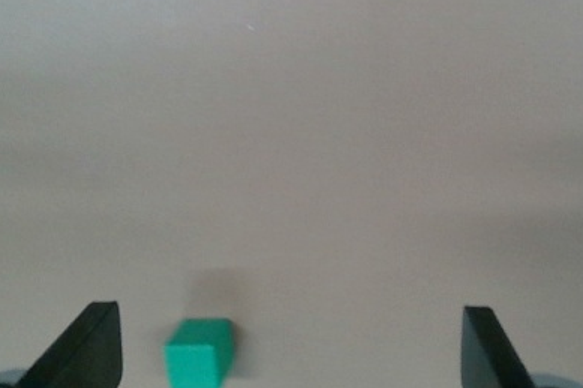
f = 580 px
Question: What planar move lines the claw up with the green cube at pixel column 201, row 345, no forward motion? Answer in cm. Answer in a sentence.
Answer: The move is 11.2 centimetres to the left and 20.3 centimetres down.

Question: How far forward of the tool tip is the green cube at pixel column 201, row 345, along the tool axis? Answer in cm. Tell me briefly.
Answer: Approx. 35.5 centimetres.

